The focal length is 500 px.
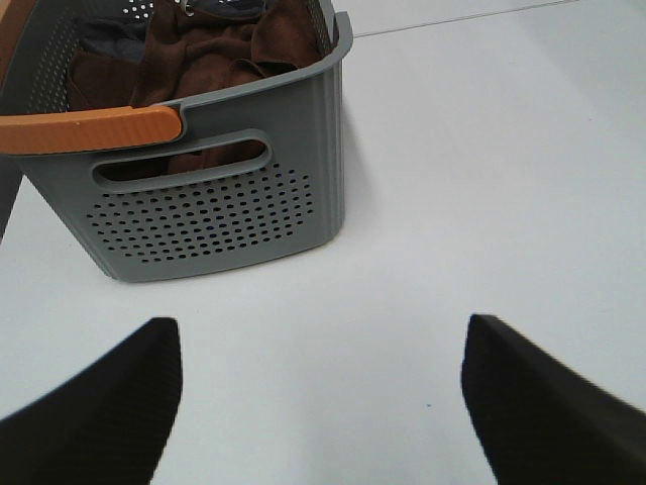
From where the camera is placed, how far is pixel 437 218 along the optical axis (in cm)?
47.8

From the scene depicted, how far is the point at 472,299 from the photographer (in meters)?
0.42

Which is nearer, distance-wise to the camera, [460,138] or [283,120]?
[283,120]

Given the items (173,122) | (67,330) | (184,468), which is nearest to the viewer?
(173,122)

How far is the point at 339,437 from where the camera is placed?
0.35 m

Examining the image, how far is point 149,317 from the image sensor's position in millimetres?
430

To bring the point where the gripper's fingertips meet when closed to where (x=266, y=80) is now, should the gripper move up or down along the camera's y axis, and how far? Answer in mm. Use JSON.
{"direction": "up", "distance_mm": 118}

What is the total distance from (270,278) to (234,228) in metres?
0.07

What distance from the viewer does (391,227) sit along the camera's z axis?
47.5 cm

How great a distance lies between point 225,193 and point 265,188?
3.0 centimetres

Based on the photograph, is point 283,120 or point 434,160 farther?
point 434,160

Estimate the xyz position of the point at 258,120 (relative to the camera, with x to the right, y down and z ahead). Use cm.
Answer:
(-4.1, -6.5, 32.6)

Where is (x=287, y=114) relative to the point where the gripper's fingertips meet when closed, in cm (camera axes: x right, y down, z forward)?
(-2.2, -10.2, 20.9)

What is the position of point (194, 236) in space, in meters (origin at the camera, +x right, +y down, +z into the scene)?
(-0.102, 0.013, 0.401)

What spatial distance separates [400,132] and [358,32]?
9.14 inches

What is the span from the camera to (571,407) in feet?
0.26

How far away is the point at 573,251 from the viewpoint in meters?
0.44

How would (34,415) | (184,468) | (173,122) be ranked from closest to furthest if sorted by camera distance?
(34,415), (173,122), (184,468)

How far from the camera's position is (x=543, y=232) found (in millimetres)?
456

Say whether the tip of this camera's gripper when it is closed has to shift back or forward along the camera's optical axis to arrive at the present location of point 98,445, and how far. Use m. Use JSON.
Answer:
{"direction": "back", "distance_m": 0.042}

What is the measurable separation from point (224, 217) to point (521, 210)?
279 mm

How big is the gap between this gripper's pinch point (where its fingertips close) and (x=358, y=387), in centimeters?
27.2

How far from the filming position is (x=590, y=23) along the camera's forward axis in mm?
686

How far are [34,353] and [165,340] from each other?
380 millimetres

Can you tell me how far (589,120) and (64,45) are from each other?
557 mm

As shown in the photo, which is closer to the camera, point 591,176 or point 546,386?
point 546,386

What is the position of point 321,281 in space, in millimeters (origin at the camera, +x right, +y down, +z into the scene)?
(0, 54, 440)
